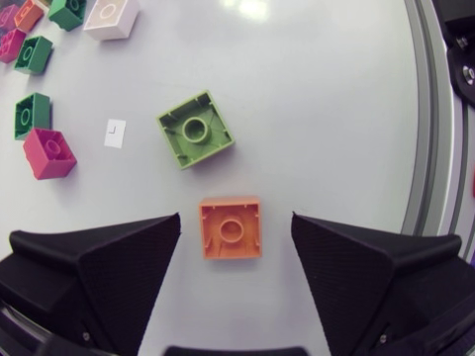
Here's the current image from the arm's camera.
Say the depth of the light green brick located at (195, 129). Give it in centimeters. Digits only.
11.9
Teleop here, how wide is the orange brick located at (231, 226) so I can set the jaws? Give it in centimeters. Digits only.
3.0
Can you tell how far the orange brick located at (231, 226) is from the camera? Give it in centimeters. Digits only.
11.5
